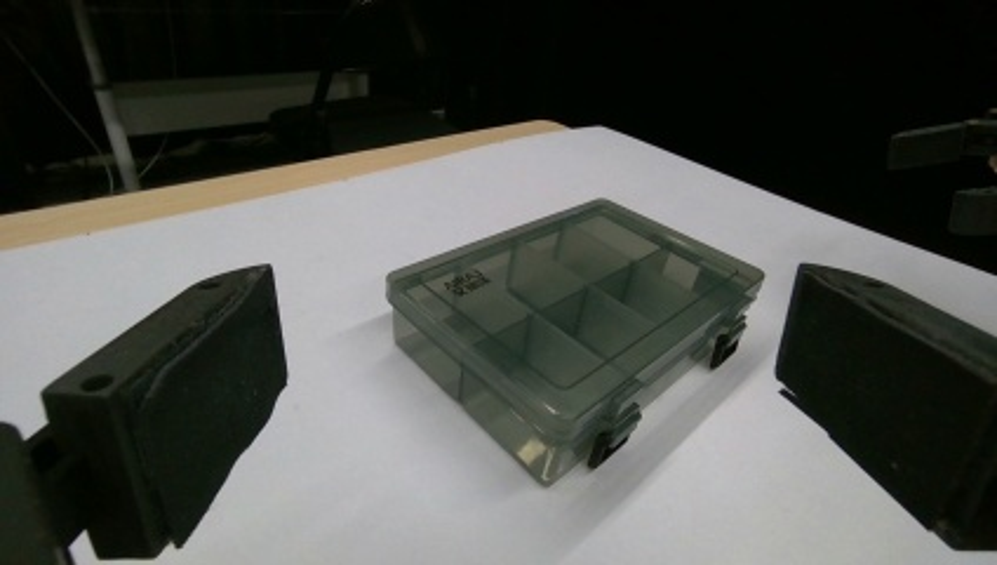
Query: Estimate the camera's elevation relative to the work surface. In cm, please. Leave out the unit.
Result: 21
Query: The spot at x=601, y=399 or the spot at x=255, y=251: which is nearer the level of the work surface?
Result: spot at x=255, y=251
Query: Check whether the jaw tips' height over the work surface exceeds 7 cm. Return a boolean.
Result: True.
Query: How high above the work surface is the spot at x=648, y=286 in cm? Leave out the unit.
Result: 3
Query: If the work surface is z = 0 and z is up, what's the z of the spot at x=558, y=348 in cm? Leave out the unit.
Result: 3
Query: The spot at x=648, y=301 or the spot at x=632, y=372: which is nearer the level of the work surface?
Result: spot at x=648, y=301
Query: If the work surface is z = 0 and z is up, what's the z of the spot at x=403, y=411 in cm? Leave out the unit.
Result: 0
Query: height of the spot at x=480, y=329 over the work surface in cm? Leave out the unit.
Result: 4
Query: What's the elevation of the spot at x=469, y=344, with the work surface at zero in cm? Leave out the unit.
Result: 4
